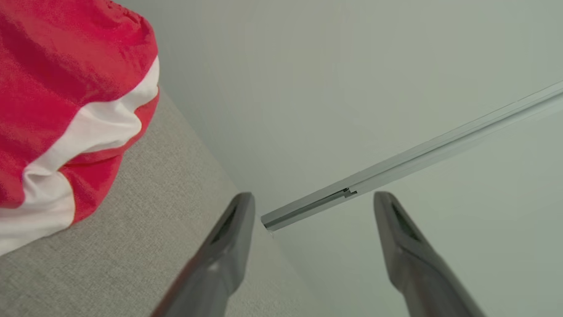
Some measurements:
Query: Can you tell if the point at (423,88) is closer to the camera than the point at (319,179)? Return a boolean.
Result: True
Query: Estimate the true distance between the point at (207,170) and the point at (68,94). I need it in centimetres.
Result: Approximately 21.9cm.
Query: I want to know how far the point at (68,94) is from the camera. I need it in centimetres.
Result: Approximately 19.0cm.
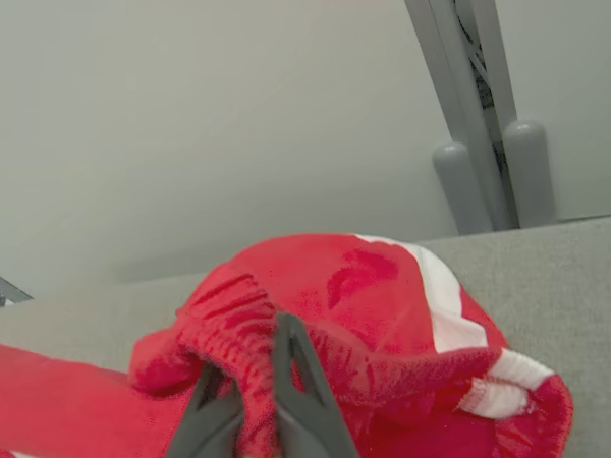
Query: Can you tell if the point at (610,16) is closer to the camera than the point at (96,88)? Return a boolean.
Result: True
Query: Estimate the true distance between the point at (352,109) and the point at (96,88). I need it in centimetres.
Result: Approximately 29.3cm.
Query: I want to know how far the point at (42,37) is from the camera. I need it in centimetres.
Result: Approximately 50.6cm.
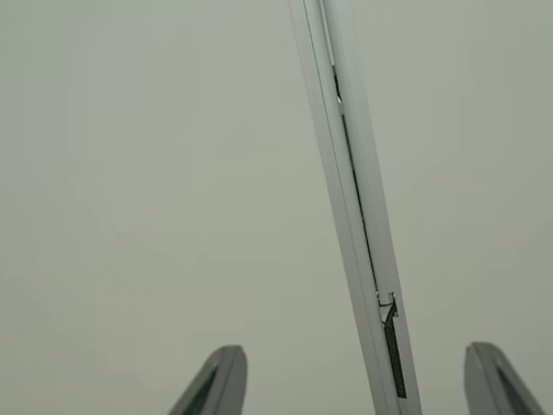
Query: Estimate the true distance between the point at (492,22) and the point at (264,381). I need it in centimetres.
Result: Approximately 54.4cm.
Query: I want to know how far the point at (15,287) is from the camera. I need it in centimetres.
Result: Approximately 79.6cm.
